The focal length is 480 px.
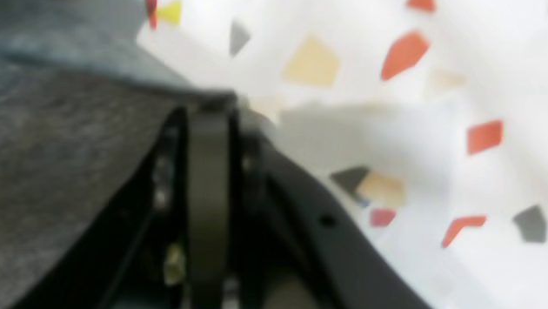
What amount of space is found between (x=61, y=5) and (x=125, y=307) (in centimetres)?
7.0

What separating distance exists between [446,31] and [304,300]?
61 millimetres

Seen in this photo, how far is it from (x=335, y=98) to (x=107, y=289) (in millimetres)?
63

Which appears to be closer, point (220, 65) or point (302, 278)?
point (302, 278)

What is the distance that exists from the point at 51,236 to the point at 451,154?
9.4 centimetres

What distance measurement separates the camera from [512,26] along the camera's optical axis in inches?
3.97

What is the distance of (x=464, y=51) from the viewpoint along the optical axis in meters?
0.10

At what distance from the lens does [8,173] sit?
10.7 cm

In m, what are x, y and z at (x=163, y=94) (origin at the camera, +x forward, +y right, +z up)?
(0.104, -0.024, 0.013)

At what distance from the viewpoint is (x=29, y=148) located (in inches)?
4.15

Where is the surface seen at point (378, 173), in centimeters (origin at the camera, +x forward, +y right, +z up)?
(11.0, 2.3, -0.5)

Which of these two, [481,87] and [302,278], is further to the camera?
[481,87]

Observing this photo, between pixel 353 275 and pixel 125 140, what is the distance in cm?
6.1

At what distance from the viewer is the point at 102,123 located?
10.5cm

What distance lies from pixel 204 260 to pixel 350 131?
0.04 metres

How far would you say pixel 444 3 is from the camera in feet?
0.33

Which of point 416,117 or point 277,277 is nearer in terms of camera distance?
point 277,277

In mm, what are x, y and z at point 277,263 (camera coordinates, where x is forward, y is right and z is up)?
(84, 0, -19)

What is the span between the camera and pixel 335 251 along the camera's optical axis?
76mm

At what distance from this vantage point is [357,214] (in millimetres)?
114

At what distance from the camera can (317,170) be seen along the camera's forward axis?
0.11m
